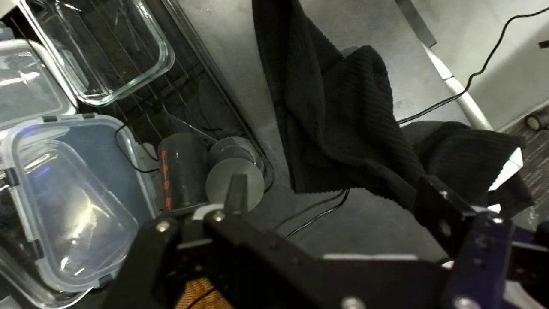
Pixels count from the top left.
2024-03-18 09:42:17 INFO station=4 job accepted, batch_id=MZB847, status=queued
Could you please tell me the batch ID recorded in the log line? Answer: The batch ID recorded in the log line is MZB847.
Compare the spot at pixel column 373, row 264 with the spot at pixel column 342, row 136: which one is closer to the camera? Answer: spot at pixel column 373, row 264
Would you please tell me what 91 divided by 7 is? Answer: 91 divided by 7 is 13.
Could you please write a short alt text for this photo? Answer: A gripper's view of a dark ribbed cloth on a grey surface, beside a rack holding clear containers.
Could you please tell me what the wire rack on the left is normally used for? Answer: A rack like that is normally used for letting washed dishes drain and dry.
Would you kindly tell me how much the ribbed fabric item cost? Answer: I'm afraid I can't tell its price from the photo.
